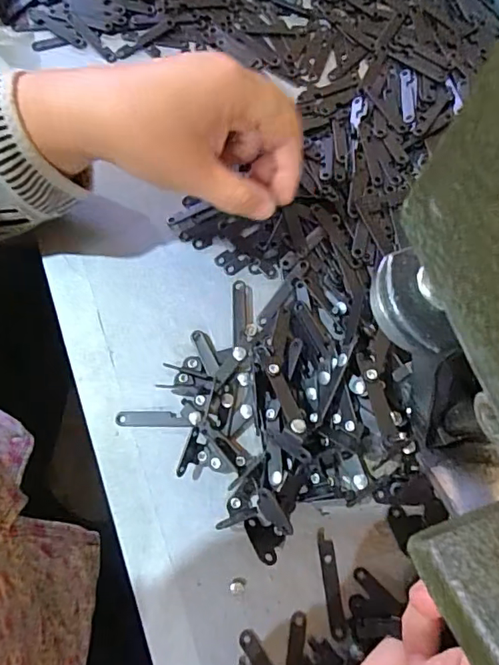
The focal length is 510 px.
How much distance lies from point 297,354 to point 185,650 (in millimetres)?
175

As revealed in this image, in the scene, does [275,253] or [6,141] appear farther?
[275,253]

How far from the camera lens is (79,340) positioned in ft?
1.06

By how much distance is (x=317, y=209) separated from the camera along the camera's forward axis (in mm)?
339

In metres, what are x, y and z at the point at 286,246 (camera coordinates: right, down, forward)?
(0.024, -0.057, 0.337)

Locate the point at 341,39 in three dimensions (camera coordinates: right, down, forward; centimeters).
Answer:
(7.1, -22.7, 39.6)

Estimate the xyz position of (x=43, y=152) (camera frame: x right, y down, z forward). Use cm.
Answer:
(-10.8, -9.4, 26.8)

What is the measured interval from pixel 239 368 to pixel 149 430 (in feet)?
0.22

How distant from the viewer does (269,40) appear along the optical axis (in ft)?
1.29

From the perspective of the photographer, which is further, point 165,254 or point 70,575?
point 70,575

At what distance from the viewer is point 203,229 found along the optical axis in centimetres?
34.7

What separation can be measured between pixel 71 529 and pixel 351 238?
12.31 inches

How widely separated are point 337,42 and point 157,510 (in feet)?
1.19

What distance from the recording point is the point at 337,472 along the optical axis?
301 millimetres

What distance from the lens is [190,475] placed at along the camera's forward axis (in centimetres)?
30.2

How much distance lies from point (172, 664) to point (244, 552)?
0.07 metres

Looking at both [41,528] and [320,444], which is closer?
[320,444]

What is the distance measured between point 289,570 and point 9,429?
25.7 centimetres

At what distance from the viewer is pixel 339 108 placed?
1.222 ft

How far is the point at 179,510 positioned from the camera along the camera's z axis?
0.30m

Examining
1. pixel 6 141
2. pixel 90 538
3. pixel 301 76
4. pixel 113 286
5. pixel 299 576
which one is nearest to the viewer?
pixel 6 141

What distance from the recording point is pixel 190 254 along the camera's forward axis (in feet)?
1.12

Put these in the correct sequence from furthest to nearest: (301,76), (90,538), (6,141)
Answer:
(90,538) > (301,76) > (6,141)
